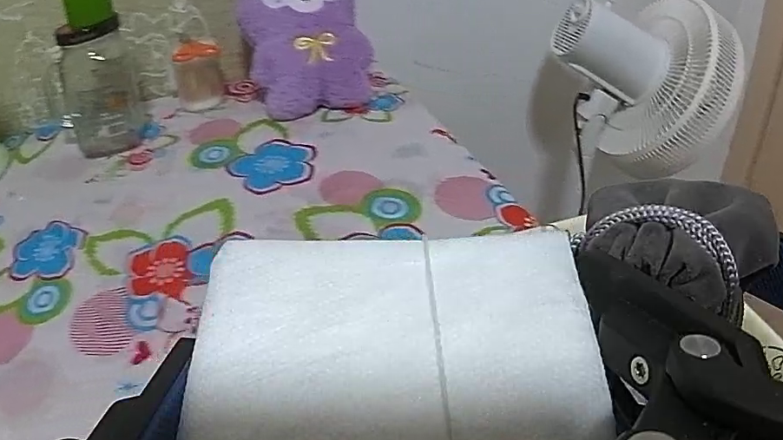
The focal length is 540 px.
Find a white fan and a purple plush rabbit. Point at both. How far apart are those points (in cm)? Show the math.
White fan: at (666, 73), depth ≈ 65.7 cm
Purple plush rabbit: at (314, 57), depth ≈ 55.0 cm
Difference in the image plane ≈ 46.7 cm
Depth difference = 65.7 - 55.0 = 10.7 cm
Distance = sqrt(difference in the image plane^2 + depth difference^2) = sqrt(46.7^2 + 10.7^2) = 47.9 cm
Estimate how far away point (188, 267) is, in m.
0.374
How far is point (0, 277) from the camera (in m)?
0.359
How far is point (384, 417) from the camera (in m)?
0.087
